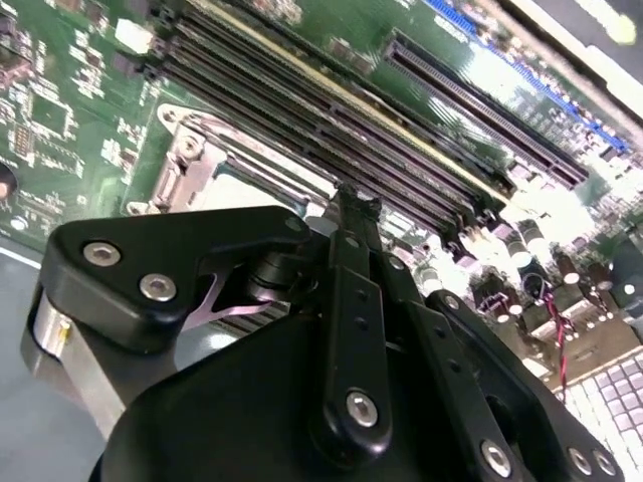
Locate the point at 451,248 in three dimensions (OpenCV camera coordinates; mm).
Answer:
(55, 4, 168)

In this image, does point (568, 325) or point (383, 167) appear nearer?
point (383, 167)

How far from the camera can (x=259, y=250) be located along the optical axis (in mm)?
101

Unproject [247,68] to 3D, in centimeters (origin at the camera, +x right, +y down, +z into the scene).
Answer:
(-2.6, -6.1, 14.1)

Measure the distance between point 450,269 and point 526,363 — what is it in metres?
0.06

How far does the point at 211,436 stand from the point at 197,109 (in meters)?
0.13

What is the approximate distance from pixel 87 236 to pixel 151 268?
1.3cm

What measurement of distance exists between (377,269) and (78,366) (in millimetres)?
78

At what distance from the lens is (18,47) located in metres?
0.15

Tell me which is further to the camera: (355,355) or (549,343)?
(549,343)

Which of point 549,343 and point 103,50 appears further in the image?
point 549,343

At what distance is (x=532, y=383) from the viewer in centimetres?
9.4

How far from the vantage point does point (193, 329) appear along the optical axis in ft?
0.78

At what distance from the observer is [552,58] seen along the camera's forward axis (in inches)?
2.72

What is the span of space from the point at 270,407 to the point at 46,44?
0.16 metres

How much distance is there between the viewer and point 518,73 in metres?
0.14

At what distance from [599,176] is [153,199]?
0.616 feet

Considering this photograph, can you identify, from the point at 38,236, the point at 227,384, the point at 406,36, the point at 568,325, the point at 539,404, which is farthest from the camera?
the point at 38,236

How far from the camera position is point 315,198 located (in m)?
0.17

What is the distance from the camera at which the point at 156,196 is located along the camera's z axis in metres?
0.18

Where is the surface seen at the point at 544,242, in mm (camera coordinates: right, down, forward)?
(95, 1, 169)

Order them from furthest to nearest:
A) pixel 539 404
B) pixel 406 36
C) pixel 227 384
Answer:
1. pixel 406 36
2. pixel 539 404
3. pixel 227 384

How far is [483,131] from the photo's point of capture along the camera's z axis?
0.462ft
